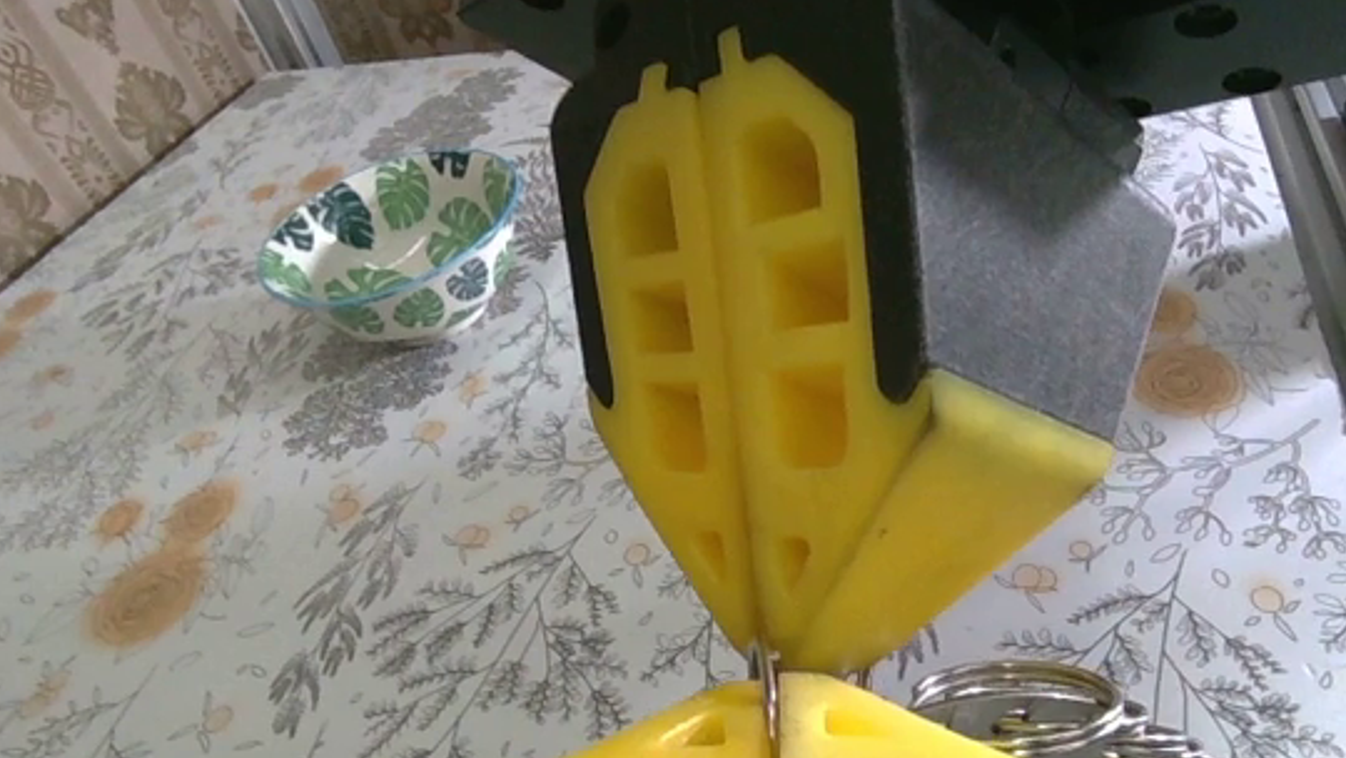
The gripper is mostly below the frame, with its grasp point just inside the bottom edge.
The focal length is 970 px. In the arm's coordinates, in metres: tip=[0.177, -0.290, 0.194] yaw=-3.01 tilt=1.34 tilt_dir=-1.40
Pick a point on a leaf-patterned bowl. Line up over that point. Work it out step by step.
Leaf-patterned bowl: pixel (395, 253)
Going straight down, the gripper lands: below the image
Error right in the image ≈ -0.219 m
Error up in the image ≈ 0.368 m
Image right, in the arm's axes = (cos(yaw), sin(yaw)) = (cos(-3.01), sin(-3.01)) = (-0.991, -0.131)
Image up, in the arm's axes = (-sin(yaw), cos(yaw)) = (0.131, -0.991)
Move = error right * image right + error up * image up = -0.219 * (-0.991, -0.131) + 0.368 * (0.131, -0.991) = (0.265, -0.336) m
Target = tip + move = (0.177, -0.290) + (0.265, -0.336) = (0.442, -0.626) m
Distance to move = sqrt(0.265^2 + (-0.336)^2) = 0.428 m
Lined up already (within 0.02 m)? 0.428 >= 0.02, so no
